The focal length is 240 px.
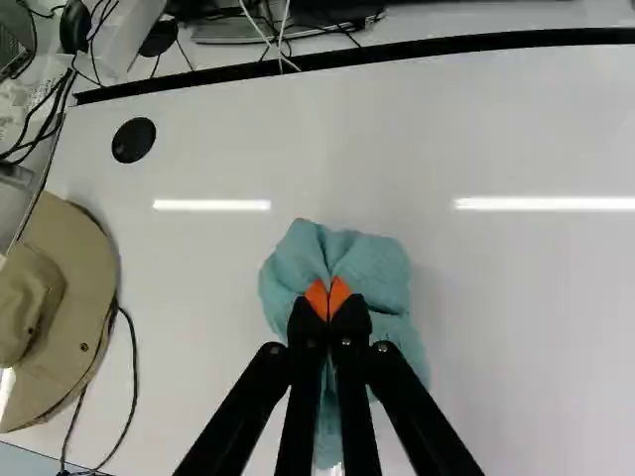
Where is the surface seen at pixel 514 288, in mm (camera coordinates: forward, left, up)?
(271, -217, -47)

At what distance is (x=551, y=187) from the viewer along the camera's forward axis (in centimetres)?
28.7

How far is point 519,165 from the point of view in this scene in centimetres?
29.9

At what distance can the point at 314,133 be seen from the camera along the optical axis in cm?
35.6

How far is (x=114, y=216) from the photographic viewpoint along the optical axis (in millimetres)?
384

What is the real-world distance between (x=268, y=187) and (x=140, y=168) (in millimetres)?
237

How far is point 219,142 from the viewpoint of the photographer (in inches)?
14.96

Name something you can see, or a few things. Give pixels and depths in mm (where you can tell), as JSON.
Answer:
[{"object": "table", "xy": [515, 337], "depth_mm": 261}, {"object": "cord", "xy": [136, 371]}]

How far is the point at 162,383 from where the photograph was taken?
0.312 metres

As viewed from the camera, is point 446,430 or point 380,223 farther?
point 380,223

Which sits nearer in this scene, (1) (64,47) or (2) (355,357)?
(2) (355,357)

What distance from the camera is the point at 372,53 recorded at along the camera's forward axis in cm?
37.0

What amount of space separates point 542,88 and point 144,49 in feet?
2.223

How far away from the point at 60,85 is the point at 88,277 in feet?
1.479

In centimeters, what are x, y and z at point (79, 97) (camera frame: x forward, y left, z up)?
(46.3, 50.2, 30.5)

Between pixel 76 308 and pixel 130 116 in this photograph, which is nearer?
pixel 76 308

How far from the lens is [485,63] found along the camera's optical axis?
334mm

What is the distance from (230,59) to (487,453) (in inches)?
25.90
